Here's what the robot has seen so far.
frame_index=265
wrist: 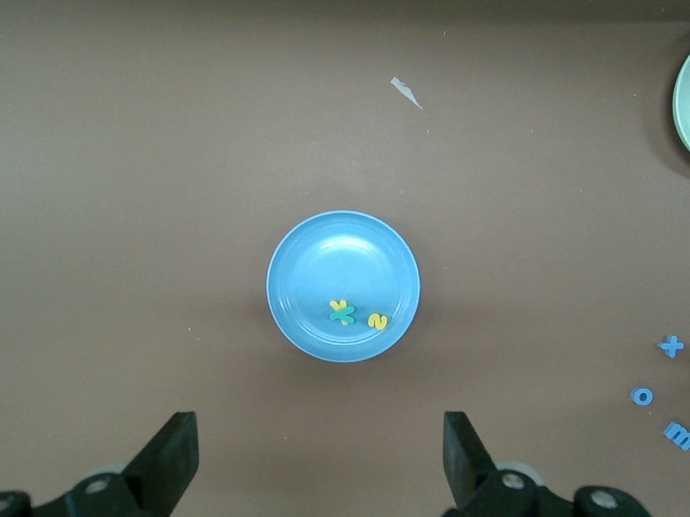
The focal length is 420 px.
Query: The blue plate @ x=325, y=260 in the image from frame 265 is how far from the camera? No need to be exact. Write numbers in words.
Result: Twenty-two inches
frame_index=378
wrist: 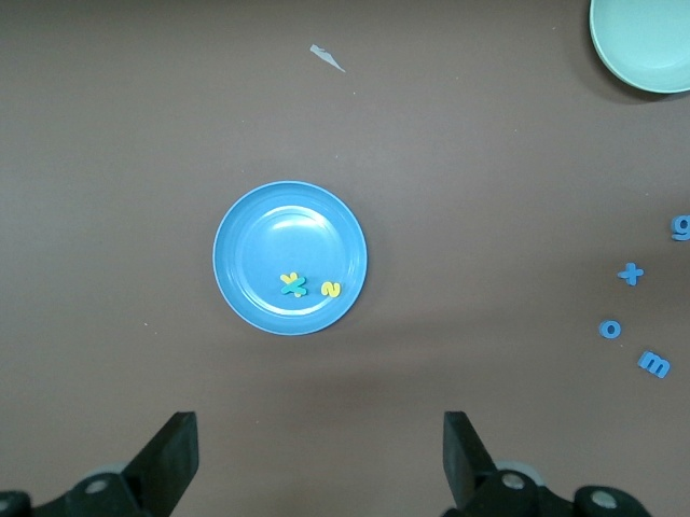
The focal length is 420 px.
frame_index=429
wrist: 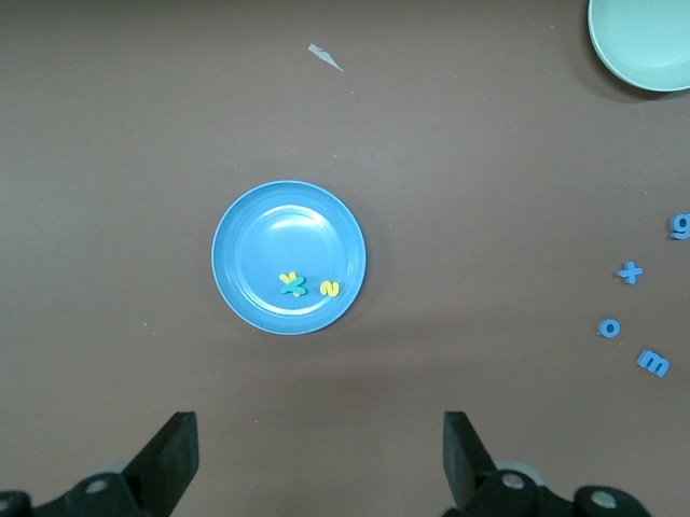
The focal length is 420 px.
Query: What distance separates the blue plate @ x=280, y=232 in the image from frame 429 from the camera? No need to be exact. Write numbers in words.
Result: Twenty-two inches
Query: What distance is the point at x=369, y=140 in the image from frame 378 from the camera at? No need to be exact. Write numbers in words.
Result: Twenty-one inches
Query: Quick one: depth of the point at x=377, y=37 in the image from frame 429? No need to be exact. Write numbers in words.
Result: Twenty-one inches
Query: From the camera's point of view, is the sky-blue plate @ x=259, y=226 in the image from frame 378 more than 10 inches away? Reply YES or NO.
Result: YES
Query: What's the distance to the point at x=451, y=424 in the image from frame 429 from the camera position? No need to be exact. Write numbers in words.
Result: Six inches
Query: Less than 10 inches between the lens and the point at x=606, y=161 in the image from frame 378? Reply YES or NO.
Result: NO
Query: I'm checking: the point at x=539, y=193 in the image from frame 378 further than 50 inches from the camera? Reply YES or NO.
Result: NO
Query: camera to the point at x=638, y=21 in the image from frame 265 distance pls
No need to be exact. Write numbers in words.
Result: Twenty-one inches
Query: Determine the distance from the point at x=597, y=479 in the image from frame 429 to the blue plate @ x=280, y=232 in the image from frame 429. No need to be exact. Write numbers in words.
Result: Twenty-two inches
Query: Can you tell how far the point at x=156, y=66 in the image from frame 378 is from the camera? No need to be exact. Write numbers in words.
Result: Twenty-one inches
